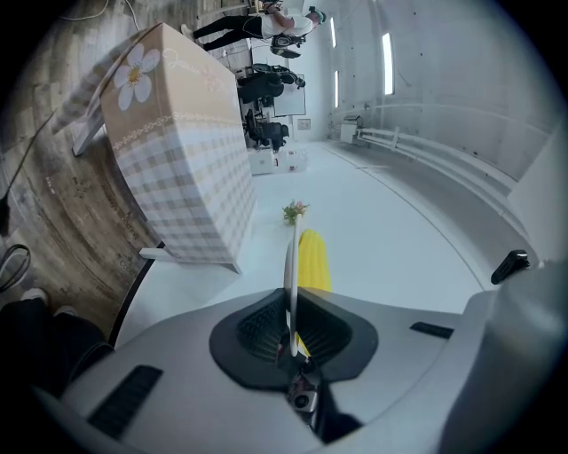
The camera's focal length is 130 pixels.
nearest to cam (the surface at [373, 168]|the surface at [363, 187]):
the surface at [363, 187]
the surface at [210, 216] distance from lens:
1.2 ft
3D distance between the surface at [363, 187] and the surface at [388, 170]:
3.2 ft
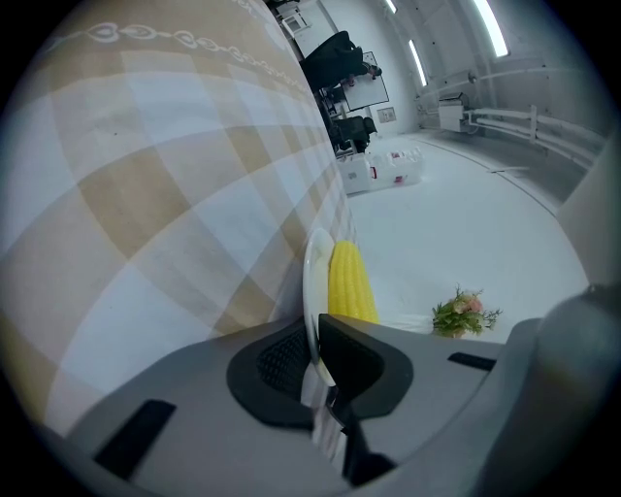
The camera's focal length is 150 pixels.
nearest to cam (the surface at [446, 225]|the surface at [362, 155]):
the surface at [446, 225]
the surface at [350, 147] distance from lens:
7.2 ft
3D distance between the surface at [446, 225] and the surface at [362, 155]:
2.8 ft
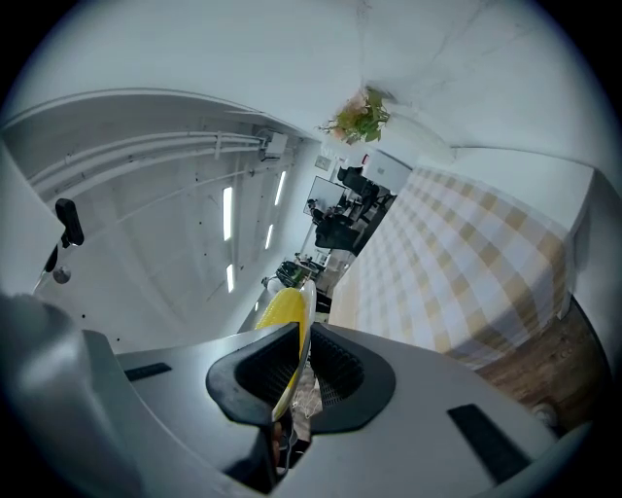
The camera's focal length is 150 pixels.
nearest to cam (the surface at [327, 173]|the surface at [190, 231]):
the surface at [190, 231]
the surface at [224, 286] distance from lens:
13.7 ft
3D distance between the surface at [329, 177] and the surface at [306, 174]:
2.4 ft
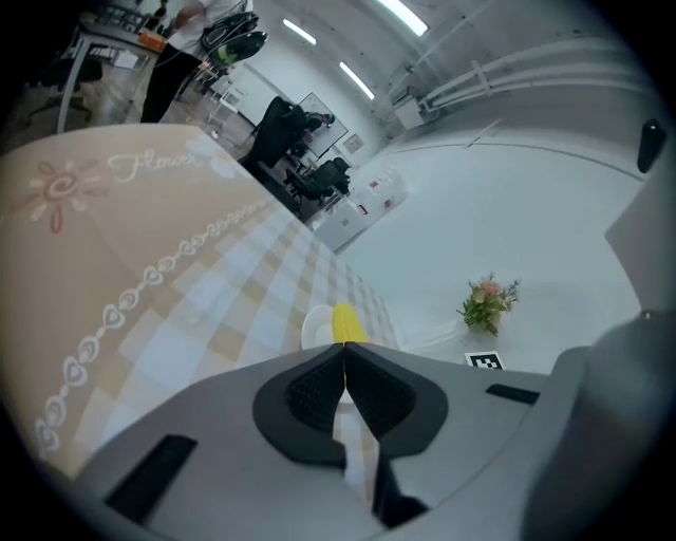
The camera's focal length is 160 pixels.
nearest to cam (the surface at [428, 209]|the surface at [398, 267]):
the surface at [398, 267]
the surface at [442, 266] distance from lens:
2.1 ft
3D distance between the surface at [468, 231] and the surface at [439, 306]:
1.3 ft
